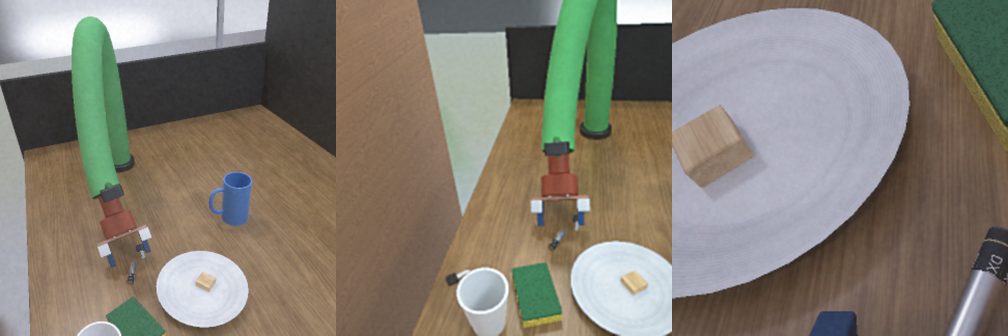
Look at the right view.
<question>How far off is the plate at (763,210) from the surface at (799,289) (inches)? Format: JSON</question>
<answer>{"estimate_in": 1.8}</answer>
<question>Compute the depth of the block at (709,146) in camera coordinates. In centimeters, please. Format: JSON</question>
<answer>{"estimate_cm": 22.7}</answer>
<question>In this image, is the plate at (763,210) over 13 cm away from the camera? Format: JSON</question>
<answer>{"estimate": true}</answer>
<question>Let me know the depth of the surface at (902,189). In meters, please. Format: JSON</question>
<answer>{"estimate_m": 0.200}</answer>
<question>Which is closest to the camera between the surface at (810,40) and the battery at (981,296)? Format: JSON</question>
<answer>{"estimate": "battery at (981,296)"}</answer>
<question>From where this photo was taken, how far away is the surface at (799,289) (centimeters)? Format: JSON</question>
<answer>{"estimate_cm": 18.8}</answer>
